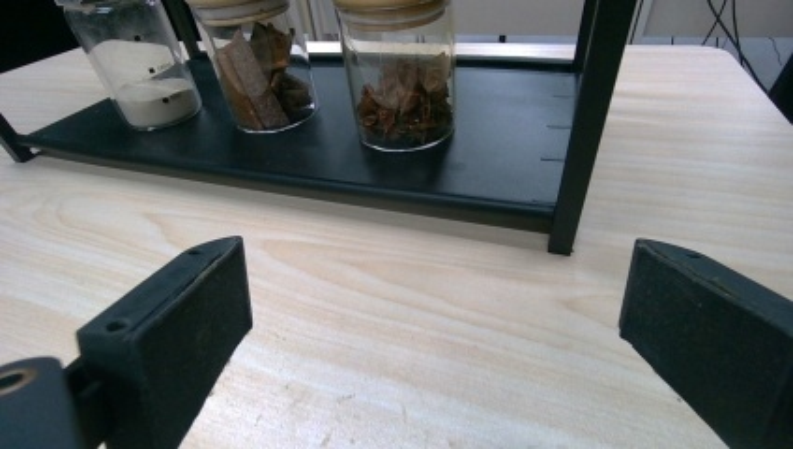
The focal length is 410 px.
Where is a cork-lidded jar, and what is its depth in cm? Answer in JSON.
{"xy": [397, 32], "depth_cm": 20.4}
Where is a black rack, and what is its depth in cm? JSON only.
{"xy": [505, 176], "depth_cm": 21.5}
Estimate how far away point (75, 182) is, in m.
0.275
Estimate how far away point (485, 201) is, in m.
0.191
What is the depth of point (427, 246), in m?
0.197
